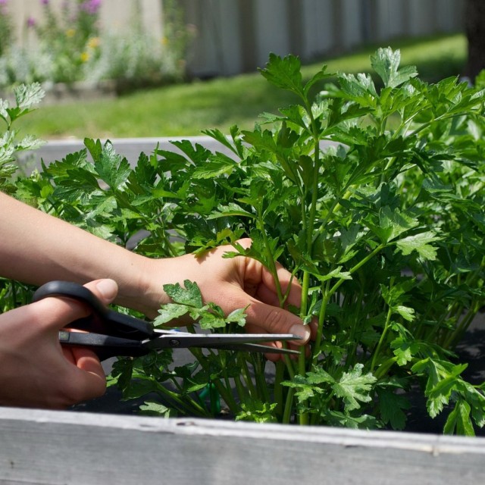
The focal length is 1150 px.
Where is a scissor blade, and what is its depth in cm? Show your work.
Pixel: (213, 339)
Edges: (143, 344), (299, 336)
Span in pixels = sqrt((299 - 143)^2 + (344 - 336)^2) = 156 px
Real span: about 11.1 cm
Distance from the camera = focal length * real span / span in pixels = 1150 * 11.1 / 156 = 81.8 cm
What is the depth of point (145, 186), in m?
0.858
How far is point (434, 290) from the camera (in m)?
0.883
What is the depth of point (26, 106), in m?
0.943
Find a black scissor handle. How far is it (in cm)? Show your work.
Pixel: (98, 314)
Edges: (42, 286), (149, 337)
Span in pixels = sqrt((149 - 42)^2 + (337 - 286)^2) = 119 px
Real span: about 8.5 cm
Distance from the camera = focal length * real span / span in pixels = 1150 * 8.5 / 119 = 82.1 cm
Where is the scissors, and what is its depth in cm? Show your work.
Pixel: (142, 331)
Edges: (32, 299), (298, 352)
Span in pixels = sqrt((298 - 32)^2 + (352 - 299)^2) = 271 px
Real span: about 19.3 cm
Distance from the camera = focal length * real span / span in pixels = 1150 * 19.3 / 271 = 81.9 cm
